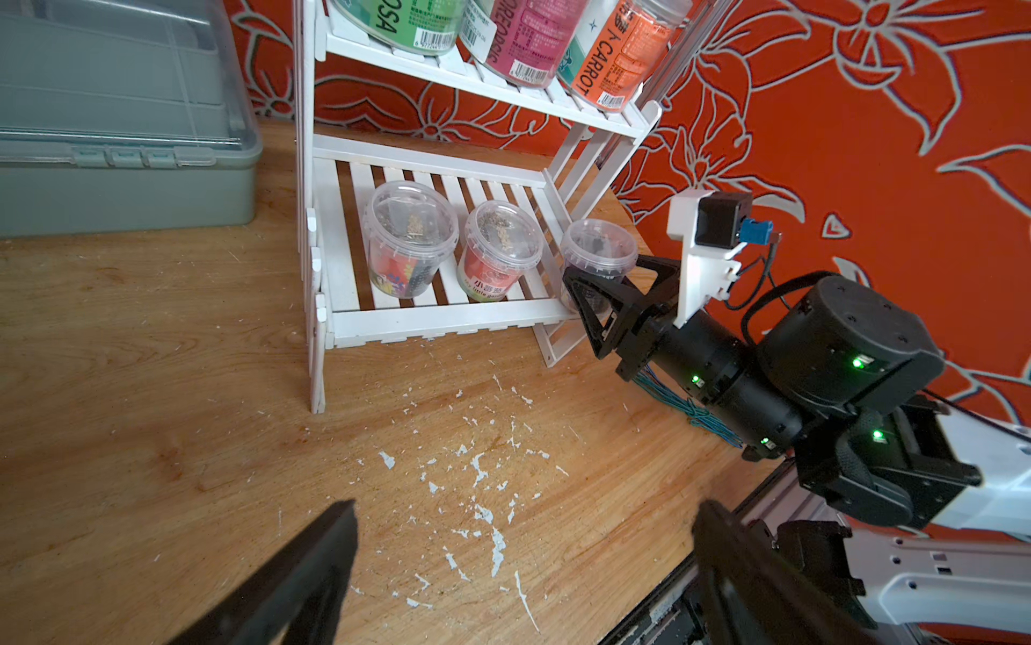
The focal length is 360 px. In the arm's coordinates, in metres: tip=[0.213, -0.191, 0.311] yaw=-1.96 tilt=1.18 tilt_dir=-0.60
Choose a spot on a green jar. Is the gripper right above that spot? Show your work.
Green jar: pixel (416, 25)
Where the gripper would land: (365, 581)
Error right in the picture: about -0.070 m (measured parallel to the ground, though from here the point appears right of the landing spot)
Error up in the picture: about 0.239 m
Picture right, in the arm's axes = (cos(yaw), sin(yaw)) = (cos(-1.96), sin(-1.96)) = (-0.379, -0.925)
Picture up, in the arm's axes = (-sin(yaw), cos(yaw)) = (0.925, -0.379)
Move = error right * picture right + error up * picture up = -0.070 * (-0.379, -0.925) + 0.239 * (0.925, -0.379) = (0.248, -0.026) m
New position = tip + move = (0.213, -0.191) + (0.248, -0.026) = (0.461, -0.217) m
Distance to move = sqrt(0.248^2 + (-0.026)^2) = 0.249 m
Lined up (within 0.02 m)? 0.249 >= 0.02, so no
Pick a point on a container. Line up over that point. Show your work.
Container: pixel (409, 220)
Where the gripper would land: (365, 581)
Error right in the picture: about -0.044 m (measured parallel to the ground, though from here the point appears right of the landing spot)
Error up in the picture: about 0.201 m
Picture right, in the arm's axes = (cos(yaw), sin(yaw)) = (cos(-1.96), sin(-1.96)) = (-0.379, -0.925)
Picture up, in the arm's axes = (-sin(yaw), cos(yaw)) = (0.925, -0.379)
Move = error right * picture right + error up * picture up = -0.044 * (-0.379, -0.925) + 0.201 * (0.925, -0.379) = (0.203, -0.035) m
New position = tip + move = (0.213, -0.191) + (0.203, -0.035) = (0.416, -0.226) m
Distance to move = sqrt(0.203^2 + (-0.035)^2) = 0.206 m
Lined up to begin with (within 0.02 m)? 0.206 >= 0.02, so no
